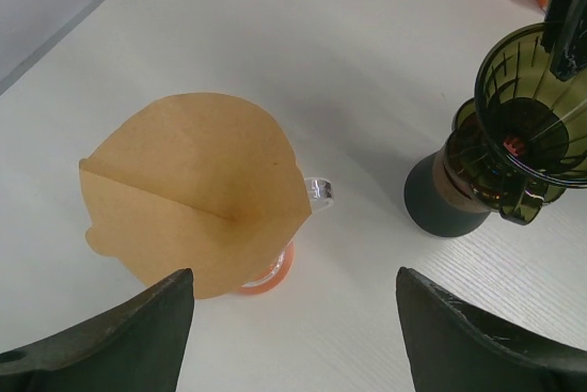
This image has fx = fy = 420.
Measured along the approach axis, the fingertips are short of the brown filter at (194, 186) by 101 mm.
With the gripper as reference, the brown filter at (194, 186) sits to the left.
